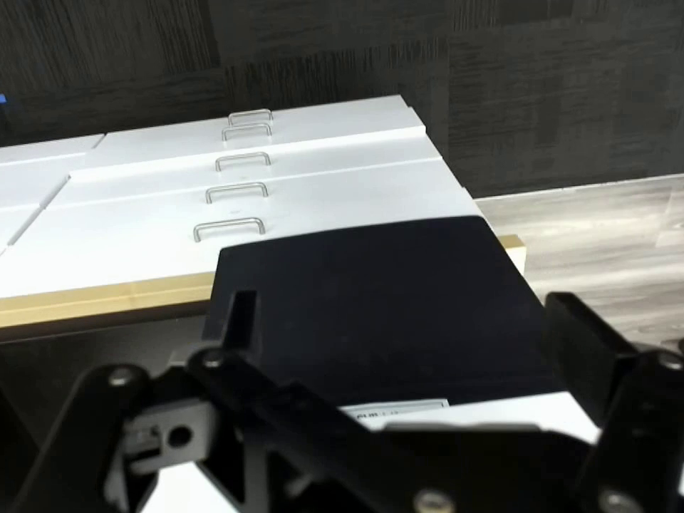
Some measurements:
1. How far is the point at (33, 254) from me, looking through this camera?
84.9 cm
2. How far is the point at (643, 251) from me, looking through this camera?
195.0 cm
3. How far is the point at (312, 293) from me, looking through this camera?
53.9 cm
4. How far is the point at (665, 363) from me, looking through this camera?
12.1 cm
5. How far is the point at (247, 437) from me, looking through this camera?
9.3 cm
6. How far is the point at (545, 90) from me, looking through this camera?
162.2 cm
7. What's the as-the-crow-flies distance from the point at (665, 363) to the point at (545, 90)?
167.8 cm
